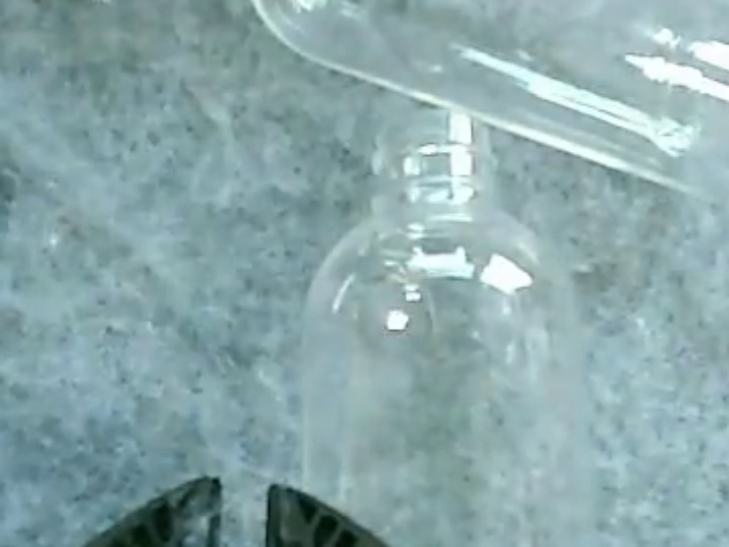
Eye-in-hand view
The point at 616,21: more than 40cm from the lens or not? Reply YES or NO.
NO.

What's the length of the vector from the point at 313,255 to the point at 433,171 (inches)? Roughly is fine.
About 1in.

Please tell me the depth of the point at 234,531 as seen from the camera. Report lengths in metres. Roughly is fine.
About 0.15m.

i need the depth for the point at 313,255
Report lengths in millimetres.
About 169mm.

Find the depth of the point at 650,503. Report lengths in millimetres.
About 170mm.

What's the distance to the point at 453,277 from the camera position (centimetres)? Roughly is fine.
About 17cm.

